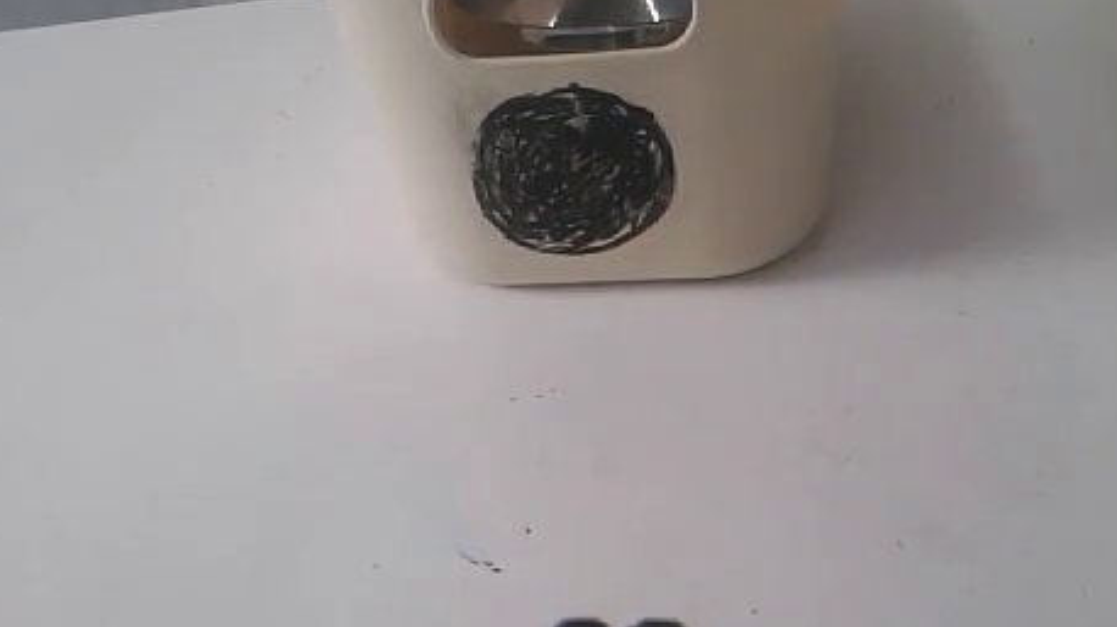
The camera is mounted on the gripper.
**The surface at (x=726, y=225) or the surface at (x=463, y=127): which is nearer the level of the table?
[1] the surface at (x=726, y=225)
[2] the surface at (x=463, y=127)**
[1] the surface at (x=726, y=225)

